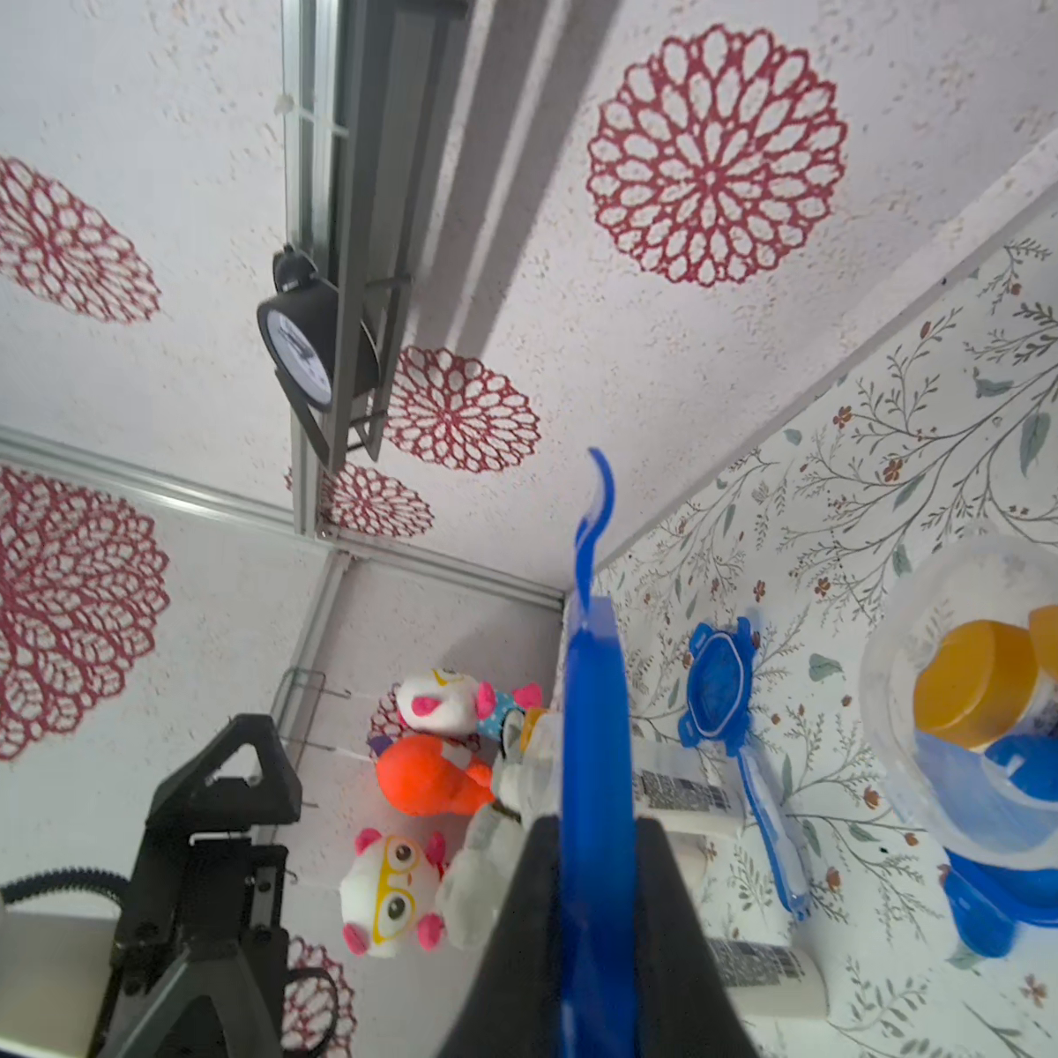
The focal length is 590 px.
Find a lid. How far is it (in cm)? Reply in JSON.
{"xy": [977, 681], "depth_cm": 18.1}
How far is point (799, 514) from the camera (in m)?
0.48
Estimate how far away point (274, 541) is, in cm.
91.5
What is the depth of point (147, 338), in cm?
60.0
